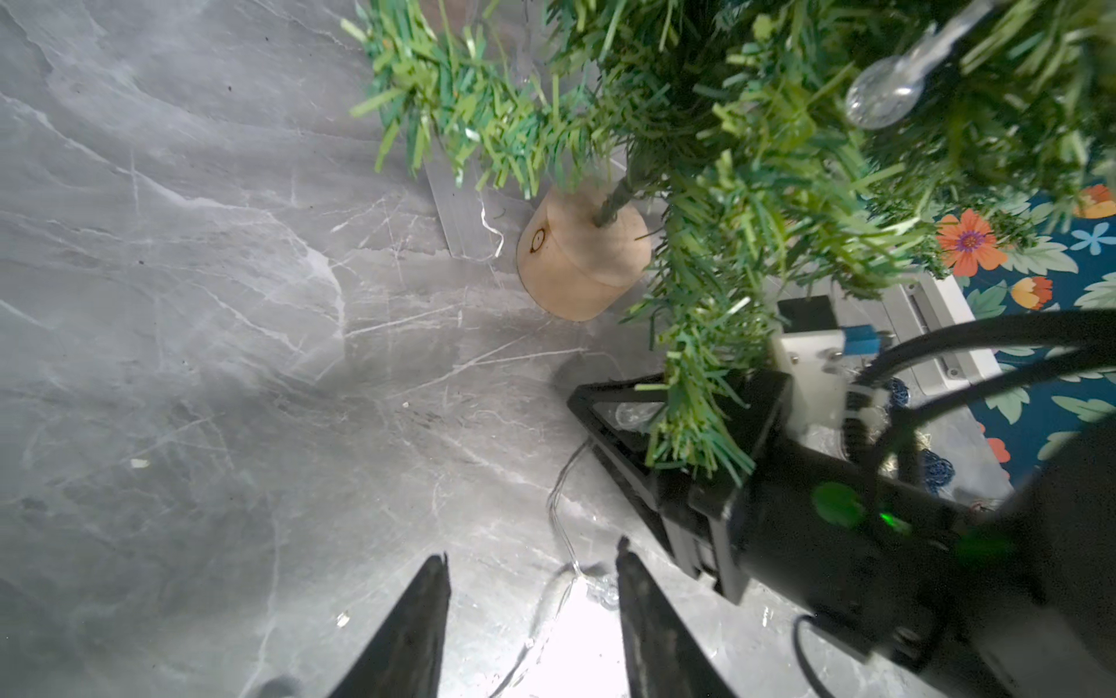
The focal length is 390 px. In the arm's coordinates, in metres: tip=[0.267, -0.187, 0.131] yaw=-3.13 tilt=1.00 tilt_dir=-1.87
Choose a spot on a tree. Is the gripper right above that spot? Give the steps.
Tree: at (741, 54)
Spot straight below the gripper: (437, 565)
Gap right in the image ≈ 0.037 m
Gap up in the image ≈ 0.128 m
Image right, in the arm's axes = (cos(yaw), sin(yaw)) = (cos(-3.13), sin(-3.13)) = (-1.000, -0.012)
Image up, in the arm's axes = (-sin(yaw), cos(yaw)) = (0.012, -1.000)
Move = gap right · image right + gap up · image up = 0.037 · (-1.000, -0.012) + 0.128 · (0.012, -1.000) = (-0.035, -0.128) m
New position = tip + move = (0.267, -0.187) + (-0.035, -0.128) = (0.232, -0.315) m
Length of the move = √((-0.035)² + (-0.128)²) = 0.133 m
Lined up (within 0.02 m)? 0.133 ≥ 0.02, so no
